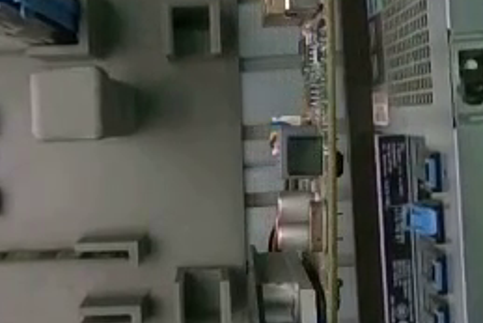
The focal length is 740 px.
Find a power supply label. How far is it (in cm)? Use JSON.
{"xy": [396, 176], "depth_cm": 42.1}
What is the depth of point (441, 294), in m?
0.294
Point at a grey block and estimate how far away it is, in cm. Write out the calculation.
Pixel: (77, 105)
Edges: (80, 68), (84, 139)
Apparent size = sqrt((84 - 80)^2 + (139 - 68)^2) = 71 px
Real size: about 2.8 cm
Depth = focal length * real size / apparent size = 740 * 2.8 / 71 = 29.2 cm
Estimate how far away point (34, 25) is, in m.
0.331
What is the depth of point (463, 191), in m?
0.267
